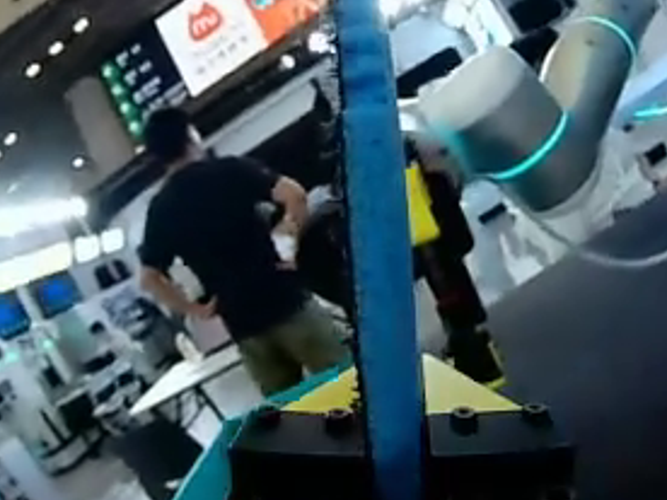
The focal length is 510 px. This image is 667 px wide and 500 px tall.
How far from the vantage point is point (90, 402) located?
199.19 inches

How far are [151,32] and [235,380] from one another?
17.322ft

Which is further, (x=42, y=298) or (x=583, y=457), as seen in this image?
(x=42, y=298)

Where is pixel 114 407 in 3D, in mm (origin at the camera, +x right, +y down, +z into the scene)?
(-2449, 1805, 5163)

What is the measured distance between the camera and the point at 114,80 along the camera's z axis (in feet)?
21.509

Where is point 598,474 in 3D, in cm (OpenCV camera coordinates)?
(24.2, 23.0, 41.6)

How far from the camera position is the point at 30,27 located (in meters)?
5.156

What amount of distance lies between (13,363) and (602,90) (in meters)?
6.110

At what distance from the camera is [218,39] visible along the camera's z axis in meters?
6.318

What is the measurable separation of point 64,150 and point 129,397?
3.627 meters

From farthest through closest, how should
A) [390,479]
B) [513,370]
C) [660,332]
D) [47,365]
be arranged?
[47,365]
[513,370]
[660,332]
[390,479]

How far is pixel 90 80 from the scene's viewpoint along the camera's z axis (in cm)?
654.3

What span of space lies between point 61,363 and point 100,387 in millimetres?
595

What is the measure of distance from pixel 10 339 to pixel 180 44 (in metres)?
4.393

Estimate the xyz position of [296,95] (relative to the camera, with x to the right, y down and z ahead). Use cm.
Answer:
(-52.6, -202.4, 655.5)

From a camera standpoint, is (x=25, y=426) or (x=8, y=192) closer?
(x=25, y=426)

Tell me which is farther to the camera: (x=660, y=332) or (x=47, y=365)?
(x=47, y=365)

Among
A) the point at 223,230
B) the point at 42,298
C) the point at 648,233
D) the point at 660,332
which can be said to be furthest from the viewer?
the point at 42,298

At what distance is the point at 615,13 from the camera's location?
0.467 metres

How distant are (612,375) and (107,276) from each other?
21.953 feet

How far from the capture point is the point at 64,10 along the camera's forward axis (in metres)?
5.221

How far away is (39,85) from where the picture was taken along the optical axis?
20.607 feet

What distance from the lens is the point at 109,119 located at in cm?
661.0
